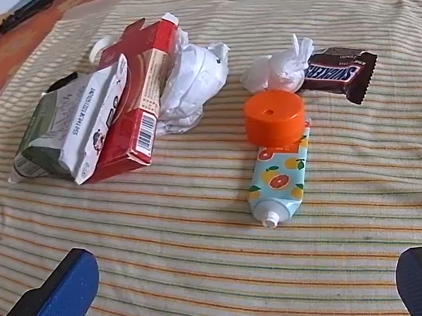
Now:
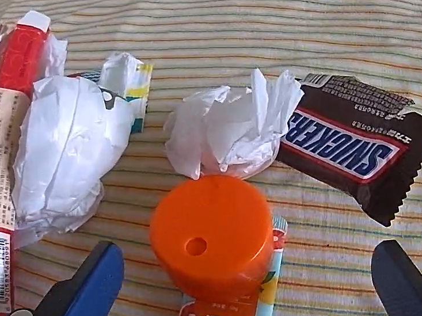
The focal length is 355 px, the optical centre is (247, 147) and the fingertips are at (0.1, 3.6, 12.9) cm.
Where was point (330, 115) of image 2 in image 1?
[328, 63]
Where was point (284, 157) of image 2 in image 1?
[307, 85]
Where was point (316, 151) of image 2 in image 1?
[322, 77]
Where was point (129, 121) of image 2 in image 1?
[226, 69]
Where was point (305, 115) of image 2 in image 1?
[316, 65]
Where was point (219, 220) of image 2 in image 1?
[279, 103]
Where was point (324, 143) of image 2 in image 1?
[326, 74]
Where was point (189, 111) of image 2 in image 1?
[258, 62]
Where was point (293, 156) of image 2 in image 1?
[311, 83]
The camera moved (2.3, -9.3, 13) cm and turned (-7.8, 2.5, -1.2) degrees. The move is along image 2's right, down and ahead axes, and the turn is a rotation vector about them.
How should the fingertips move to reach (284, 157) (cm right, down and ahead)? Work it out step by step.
Same point in image 1: (307, 85)
Lens distortion: small
Corrected for the turn = (307, 85) rotated by (7.8, -2.5, 1.2) degrees = (295, 35)
Shift in y = 35 − 157 = -122 px
Pixels from centre = 35 − 147 = -112 px
Depth = (focal length × move down − pixels from centre × move ahead) ÷ shift = (355 × (-9.3) − (-112) × 13) ÷ (-122) = (-3301.5 − (-1456)) ÷ (-122) = -1845.5 ÷ (-122) = 15.1 cm
Right of the camera = (x − centre x) × depth ÷ focal length = (284 − 247) × 15.1 ÷ 355 = 1.6 cm
Down from the camera = (y − centre y) × depth ÷ focal length = (157 − 147) × 15.1 ÷ 355 = 0.4 cm
Offset = (right, down, depth) − fingertips = (1.6, 0.4, 15.1) − (0.1, 3.6, 12.9) = (1.5, -3.2, 2.2) cm
Is that point where the fingertips would close? no
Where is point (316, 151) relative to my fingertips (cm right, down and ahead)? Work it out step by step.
Same point in image 1: (322, 77)
Lens distortion: small
Corrected for the turn = (322, 77) rotated by (7.8, -2.5, 1.2) degrees = (310, 27)
Shift in y = 27 − 151 = -124 px
Pixels from centre = 27 − 147 = -120 px
Depth = (focal length × move down − pixels from centre × move ahead) ÷ shift = (355 × (-9.3) − (-120) × 13) ÷ (-124) = (-3301.5 − (-1560)) ÷ (-124) = -1741.5 ÷ (-124) = 14.0 cm
Right of the camera = (x − centre x) × depth ÷ focal length = (316 − 247) × 14.0 ÷ 355 = 2.7 cm
Down from the camera = (y − centre y) × depth ÷ focal length = (151 − 147) × 14.0 ÷ 355 = 0.2 cm
Offset = (right, down, depth) − fingertips = (2.7, 0.2, 14.0) − (0.1, 3.6, 12.9) = (2.6, -3.4, 1.1) cm
Is that point where the fingertips would close? no
